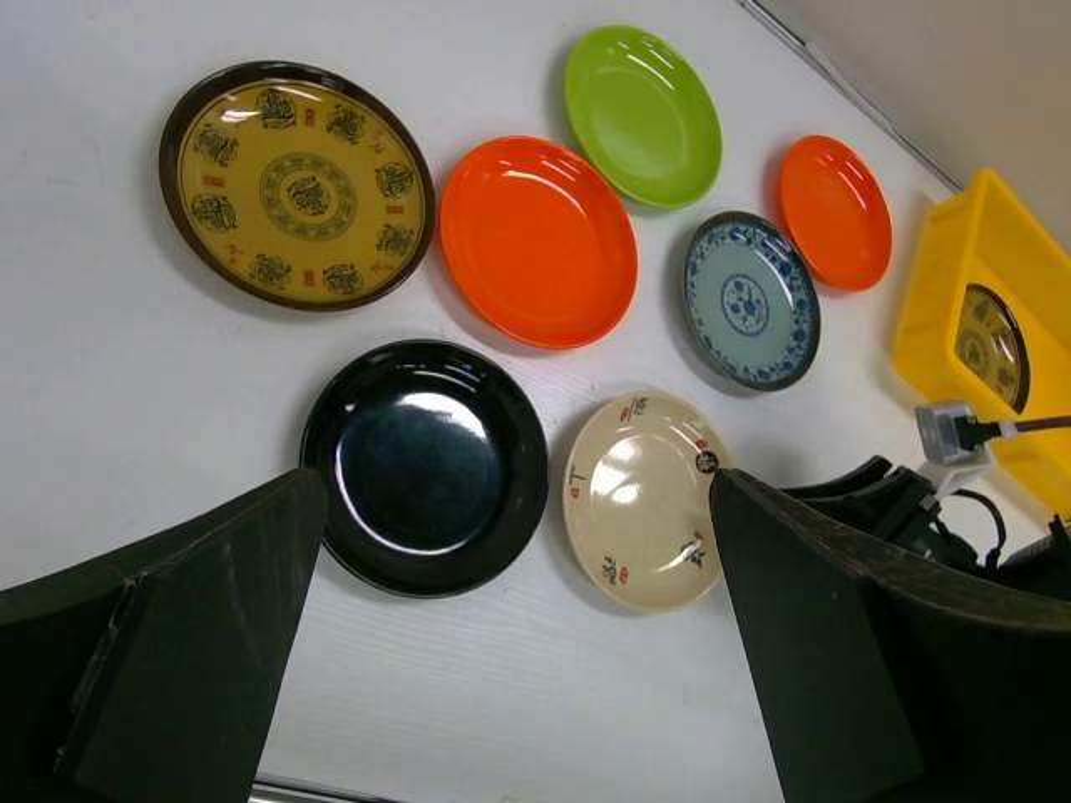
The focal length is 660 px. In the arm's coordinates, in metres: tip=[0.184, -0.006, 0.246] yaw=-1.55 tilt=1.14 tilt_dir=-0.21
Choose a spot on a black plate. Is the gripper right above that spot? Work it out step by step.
Black plate: pixel (419, 460)
Going straight down, the gripper lands at: (330, 518)
Gap right in the image ~ 0.049 m
Gap up in the image ~ 0.034 m
Image right, in the arm's axes = (cos(yaw), sin(yaw)) = (cos(-1.55), sin(-1.55)) = (0.021, -1.000)
Image up, in the arm's axes = (-sin(yaw), cos(yaw)) = (1.000, 0.021)
Move = gap right * image right + gap up * image up = 0.049 * (0.021, -1.000) + 0.034 * (1.000, 0.021) = (0.035, -0.048) m
Goal = tip + move = (0.184, -0.006) + (0.035, -0.048) = (0.219, -0.054) m
Distance to move = sqrt(0.035**2 + (-0.048)**2) = 0.059 m
Lined up (within 0.02 m)? 0.059 >= 0.02, so no
